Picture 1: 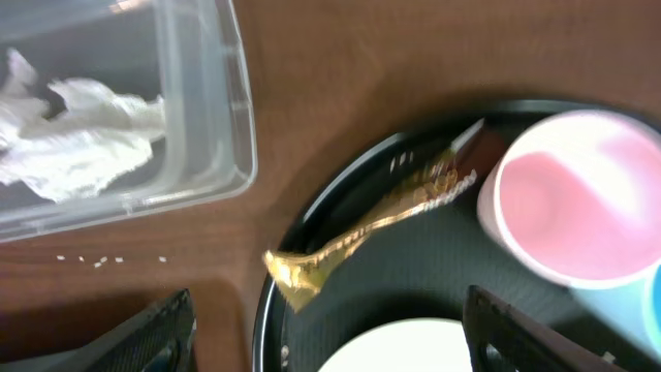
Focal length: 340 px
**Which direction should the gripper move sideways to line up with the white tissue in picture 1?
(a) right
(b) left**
(b)

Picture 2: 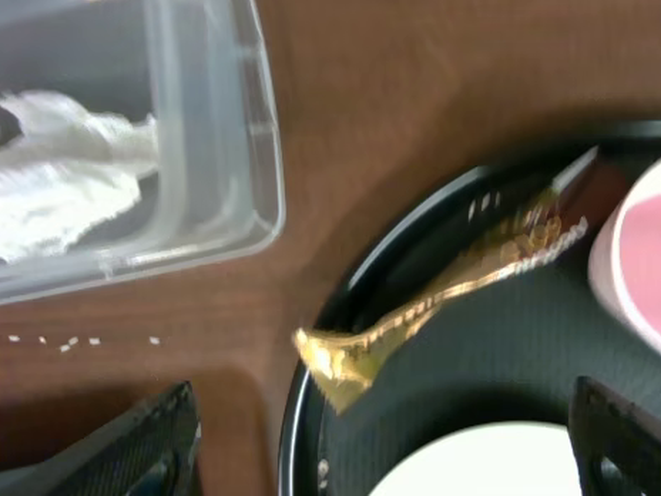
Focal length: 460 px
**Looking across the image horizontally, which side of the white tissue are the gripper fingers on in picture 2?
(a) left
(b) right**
(b)

